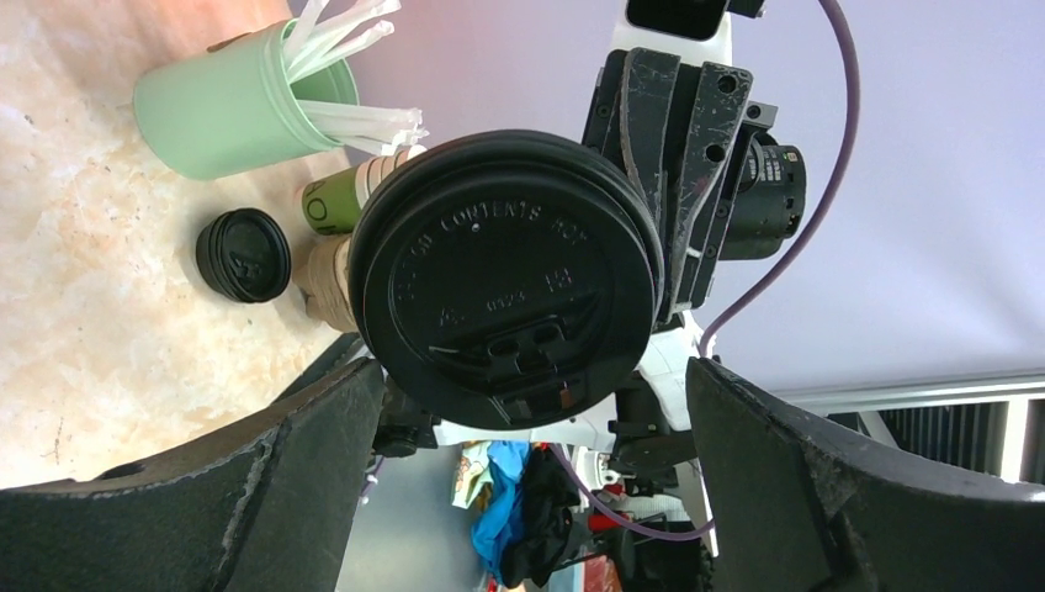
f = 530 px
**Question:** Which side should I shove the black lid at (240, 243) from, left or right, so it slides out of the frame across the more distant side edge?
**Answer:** left

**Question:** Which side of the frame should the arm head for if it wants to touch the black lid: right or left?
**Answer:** left

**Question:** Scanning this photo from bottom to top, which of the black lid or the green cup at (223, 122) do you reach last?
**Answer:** the green cup

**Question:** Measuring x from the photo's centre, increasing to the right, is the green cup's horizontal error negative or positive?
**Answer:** negative

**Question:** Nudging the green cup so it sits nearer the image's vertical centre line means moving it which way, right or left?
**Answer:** right

